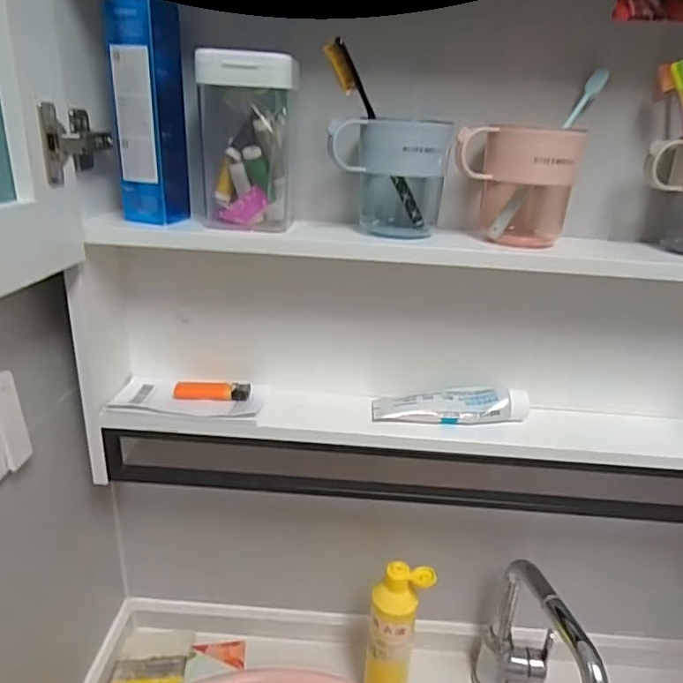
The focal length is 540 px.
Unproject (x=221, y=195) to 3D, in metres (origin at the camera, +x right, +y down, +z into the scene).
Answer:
(-0.113, -0.137, 0.503)

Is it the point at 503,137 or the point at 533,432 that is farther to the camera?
the point at 533,432

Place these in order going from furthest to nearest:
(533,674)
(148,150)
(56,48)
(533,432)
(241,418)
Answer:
1. (533,674)
2. (533,432)
3. (241,418)
4. (148,150)
5. (56,48)

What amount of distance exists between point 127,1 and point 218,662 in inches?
30.27

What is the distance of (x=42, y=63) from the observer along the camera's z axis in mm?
402

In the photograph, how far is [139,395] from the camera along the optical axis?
593 mm

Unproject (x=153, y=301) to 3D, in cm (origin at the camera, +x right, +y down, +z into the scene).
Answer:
(-21.2, -4.5, 60.8)

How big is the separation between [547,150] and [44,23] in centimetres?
40.7

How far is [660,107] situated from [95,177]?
1.788 feet

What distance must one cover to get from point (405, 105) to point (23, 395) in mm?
529

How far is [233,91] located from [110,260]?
227 mm

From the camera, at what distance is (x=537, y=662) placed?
0.701 meters

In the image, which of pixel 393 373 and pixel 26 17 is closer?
pixel 26 17

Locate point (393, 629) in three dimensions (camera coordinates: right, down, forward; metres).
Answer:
(0.059, 0.327, 0.610)

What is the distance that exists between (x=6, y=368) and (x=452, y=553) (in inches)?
25.30

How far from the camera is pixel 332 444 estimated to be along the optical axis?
586 mm

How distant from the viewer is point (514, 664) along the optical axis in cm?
70.5

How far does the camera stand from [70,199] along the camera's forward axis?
45.9cm

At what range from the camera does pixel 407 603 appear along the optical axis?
60.8cm

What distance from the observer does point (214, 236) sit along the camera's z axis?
51.2 cm

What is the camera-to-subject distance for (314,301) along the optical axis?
0.674 m

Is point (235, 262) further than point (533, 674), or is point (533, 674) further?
point (533, 674)

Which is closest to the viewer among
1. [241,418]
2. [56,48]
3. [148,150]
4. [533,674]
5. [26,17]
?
[26,17]
